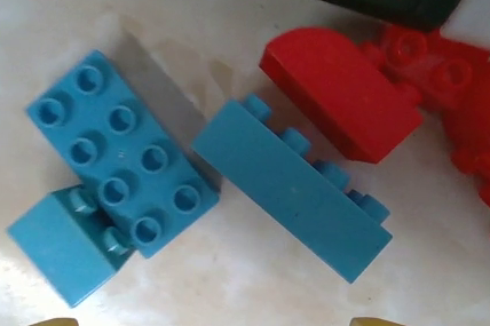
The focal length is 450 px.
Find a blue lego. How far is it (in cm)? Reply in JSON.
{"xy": [338, 222], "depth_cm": 13.2}
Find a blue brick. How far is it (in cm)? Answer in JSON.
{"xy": [65, 235], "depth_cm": 13.5}
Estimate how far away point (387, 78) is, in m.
0.14
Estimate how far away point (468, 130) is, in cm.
14.2
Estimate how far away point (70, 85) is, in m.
0.14
